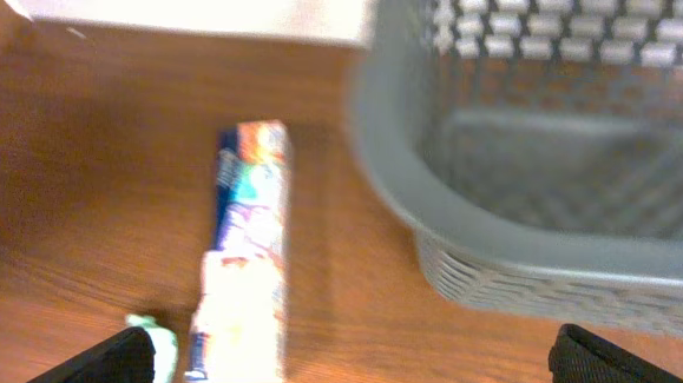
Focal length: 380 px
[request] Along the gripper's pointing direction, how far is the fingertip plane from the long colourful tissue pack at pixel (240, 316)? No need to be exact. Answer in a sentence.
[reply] The gripper's remaining advance to be level with the long colourful tissue pack at pixel (240, 316) is 19 centimeters.
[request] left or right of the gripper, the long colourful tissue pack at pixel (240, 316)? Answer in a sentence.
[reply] Measured against the claw, the long colourful tissue pack at pixel (240, 316) lies left.
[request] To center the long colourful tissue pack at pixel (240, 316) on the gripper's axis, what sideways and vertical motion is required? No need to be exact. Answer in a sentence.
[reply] In the end effector's frame, pointing the fingers straight at the long colourful tissue pack at pixel (240, 316) calls for a shift of 11 centimeters left and 16 centimeters down.
